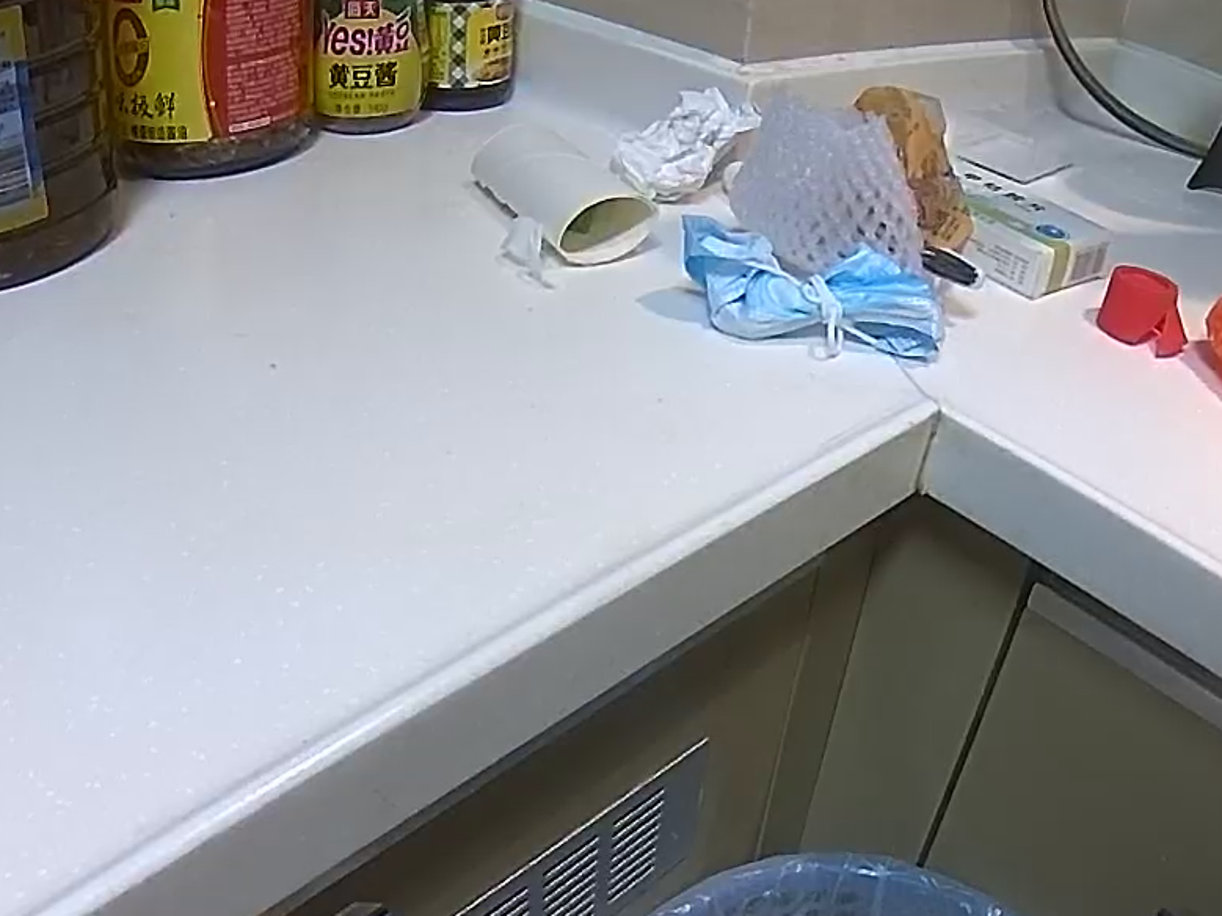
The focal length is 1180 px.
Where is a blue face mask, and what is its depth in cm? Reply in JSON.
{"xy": [871, 303], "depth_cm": 43.7}
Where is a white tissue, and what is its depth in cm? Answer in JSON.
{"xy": [670, 160], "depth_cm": 53.0}
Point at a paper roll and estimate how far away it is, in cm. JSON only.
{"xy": [557, 189], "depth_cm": 47.6}
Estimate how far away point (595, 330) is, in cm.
43.8
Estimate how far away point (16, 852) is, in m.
0.227
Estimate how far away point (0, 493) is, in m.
0.320
